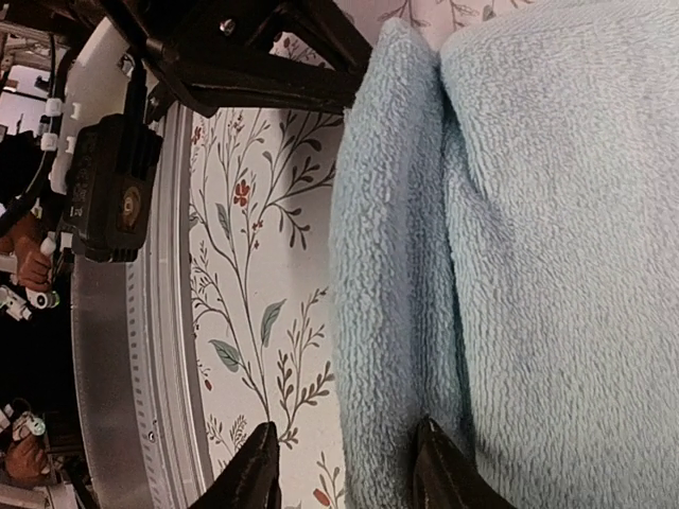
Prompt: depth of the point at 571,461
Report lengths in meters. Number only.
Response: 0.075

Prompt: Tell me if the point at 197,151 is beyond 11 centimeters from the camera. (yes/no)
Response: Yes

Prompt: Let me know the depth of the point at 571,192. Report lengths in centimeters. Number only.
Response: 8.5

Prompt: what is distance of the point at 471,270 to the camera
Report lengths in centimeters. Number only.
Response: 9.7

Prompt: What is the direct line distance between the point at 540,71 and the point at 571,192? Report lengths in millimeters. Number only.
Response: 38

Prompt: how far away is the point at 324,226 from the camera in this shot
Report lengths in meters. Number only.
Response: 0.158

